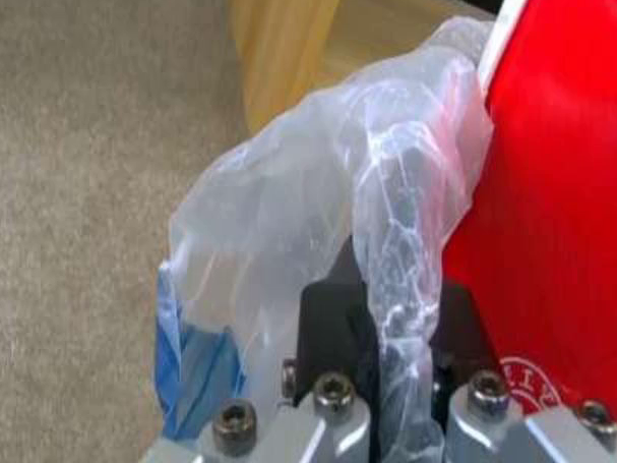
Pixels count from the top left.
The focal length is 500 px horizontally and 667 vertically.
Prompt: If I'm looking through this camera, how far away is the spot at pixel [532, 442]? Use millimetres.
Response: Roughly 79 millimetres from the viewpoint.

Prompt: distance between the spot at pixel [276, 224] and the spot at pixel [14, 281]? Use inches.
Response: roughly 16.5 inches

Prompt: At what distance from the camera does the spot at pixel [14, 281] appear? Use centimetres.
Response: 47.7 centimetres, roughly.

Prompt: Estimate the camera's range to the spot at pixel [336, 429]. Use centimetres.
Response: The spot at pixel [336, 429] sits about 8.8 centimetres away.

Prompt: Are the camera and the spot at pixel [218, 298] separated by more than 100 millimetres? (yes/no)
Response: yes

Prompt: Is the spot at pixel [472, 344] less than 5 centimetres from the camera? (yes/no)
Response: no

